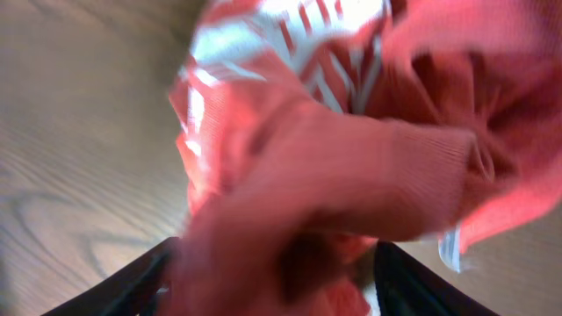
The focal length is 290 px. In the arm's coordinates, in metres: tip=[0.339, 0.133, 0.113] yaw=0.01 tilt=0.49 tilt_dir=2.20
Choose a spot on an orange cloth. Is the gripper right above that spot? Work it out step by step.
Orange cloth: pixel (314, 176)
Where the gripper would land: (277, 261)
Error right in the image ~ 0.014 m
Error up in the image ~ 0.030 m
Image right, in the arm's axes = (cos(yaw), sin(yaw)) = (cos(0.01), sin(0.01)) = (1.000, 0.010)
Image up, in the arm's axes = (-sin(yaw), cos(yaw)) = (-0.010, 1.000)
Move = error right * image right + error up * image up = 0.014 * (1.000, 0.010) + 0.030 * (-0.010, 1.000) = (0.014, 0.030) m
New position = tip + move = (0.339, 0.133) + (0.014, 0.030) = (0.353, 0.163) m
Length of the move = sqrt(0.014**2 + 0.030**2) = 0.033 m
Lined up (within 0.02 m)? 0.033 >= 0.02, so no
